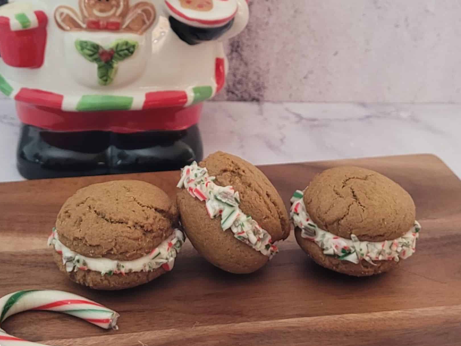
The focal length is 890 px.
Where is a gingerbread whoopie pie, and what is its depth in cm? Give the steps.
Location: (116, 235)
Edges: (49, 245), (177, 224)
Span in pixels = √((177 - 49)² + (245 - 224)²) = 130 px
Real span ≈ 5.7 cm
Distance from the camera = focal length × real span / span in pixels = 890 × 5.7 / 130 = 39.0 cm
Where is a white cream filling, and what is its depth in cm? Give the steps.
Location: (121, 267)
Edges: (62, 259), (177, 254)
Span in pixels = √((177 - 62)² + (259 - 254)²) = 115 px
Real span ≈ 5.0 cm
Distance from the camera = focal length × real span / span in pixels = 890 × 5.0 / 115 = 38.7 cm
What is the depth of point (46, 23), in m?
0.441
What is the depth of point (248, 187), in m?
0.395
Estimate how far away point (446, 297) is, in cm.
40.3
